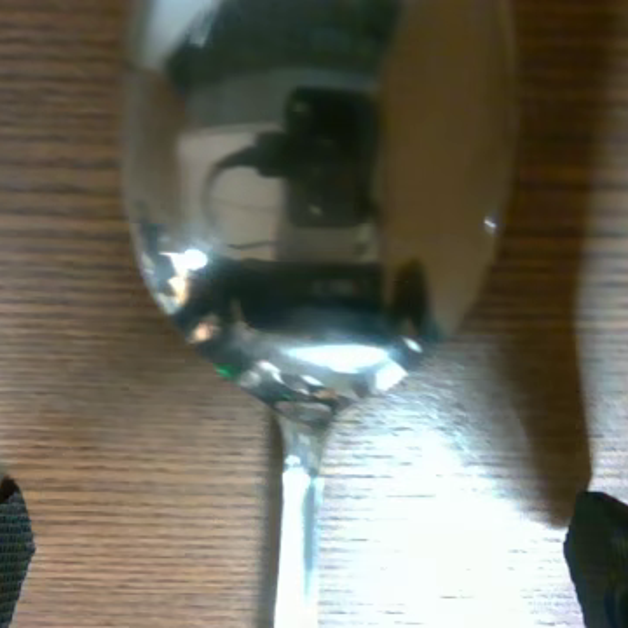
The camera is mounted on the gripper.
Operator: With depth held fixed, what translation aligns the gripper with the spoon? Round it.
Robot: About 0.00 meters right and 0.06 meters up.
